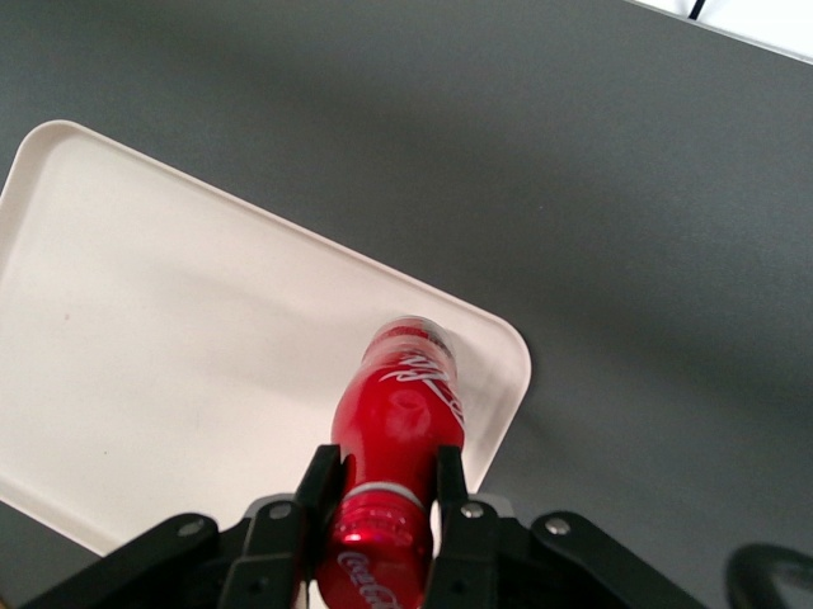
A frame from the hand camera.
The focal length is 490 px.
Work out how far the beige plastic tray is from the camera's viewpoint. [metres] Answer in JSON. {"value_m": 0.328}
